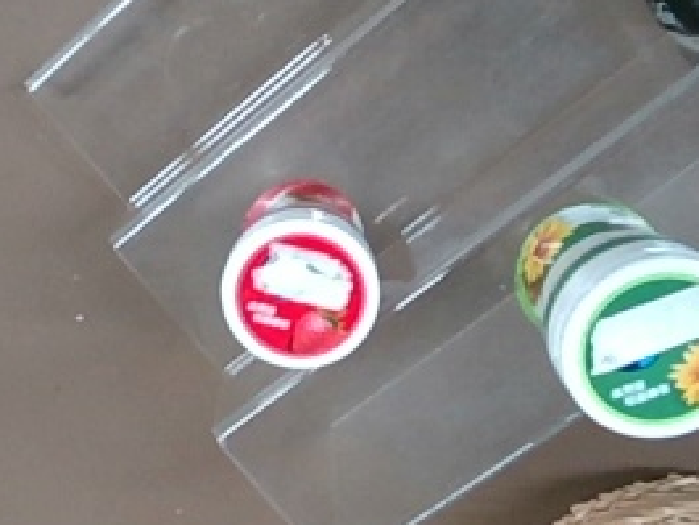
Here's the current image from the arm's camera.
Can you estimate how far the point at x=626, y=486 is from the point at x=25, y=75, in centimetres? Use a full sentence. -> The segment joining the point at x=25, y=75 and the point at x=626, y=486 has a length of 38.1 cm.
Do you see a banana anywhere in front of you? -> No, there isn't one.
Measure the green gum located at x=650, y=323 to the point at x=557, y=470, straight line. I need it in centimetres. Use a full sentence. -> The real-world distance between the green gum located at x=650, y=323 and the point at x=557, y=470 is approximately 28.4 cm.
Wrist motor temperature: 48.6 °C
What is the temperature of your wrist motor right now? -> My wrist motor is at 48.6 °C.
What's the 3D distance the red lid located at x=296, y=275 to the point at x=689, y=470, in centimetres? Use a full sentence. -> The distance of the red lid located at x=296, y=275 from the point at x=689, y=470 is about 30.6 cm.
Kindly provide the distance between the point at x=552, y=149 and the point at x=618, y=67. I need it in centimetres. Use a full sentence. -> The distance from the point at x=552, y=149 to the point at x=618, y=67 is 4.8 cm.
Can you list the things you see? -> I see a container with a red-and-white lid, a container with a green-and-white lid, a clear plastic stand, part of something woven and a dark object at the top right corner.
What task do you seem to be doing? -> I may be picking up or arranging small containers on a clear stepped stand, though no gripper is visible to confirm it.
